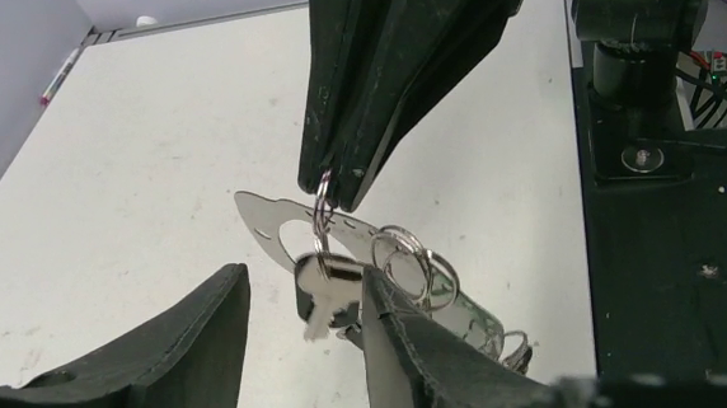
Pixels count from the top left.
What distance along the pointing axis separates the jaws from the key at column 334, row 286?
(A) 0.8 in
(B) 0.4 in
B

Is my end effector aligned on the key at column 334, row 286 inside 2 in?
(A) No
(B) Yes
B

